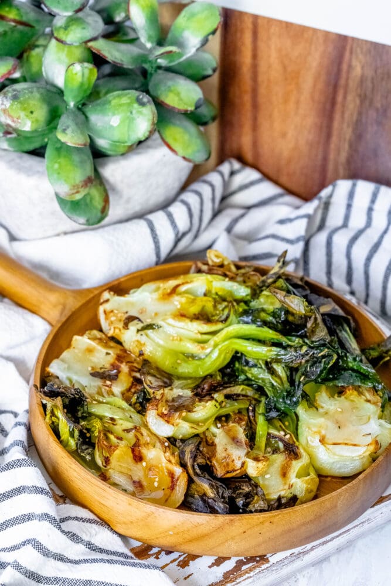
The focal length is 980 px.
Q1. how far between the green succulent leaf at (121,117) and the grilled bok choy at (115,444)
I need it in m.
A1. approx. 0.219 m

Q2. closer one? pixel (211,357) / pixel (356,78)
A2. pixel (211,357)

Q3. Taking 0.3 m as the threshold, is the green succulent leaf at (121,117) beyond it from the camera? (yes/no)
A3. yes

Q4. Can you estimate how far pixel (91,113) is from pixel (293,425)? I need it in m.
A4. approx. 0.249 m

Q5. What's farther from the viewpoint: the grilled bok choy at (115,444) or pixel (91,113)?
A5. pixel (91,113)

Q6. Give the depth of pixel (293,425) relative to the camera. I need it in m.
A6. approx. 0.596 m

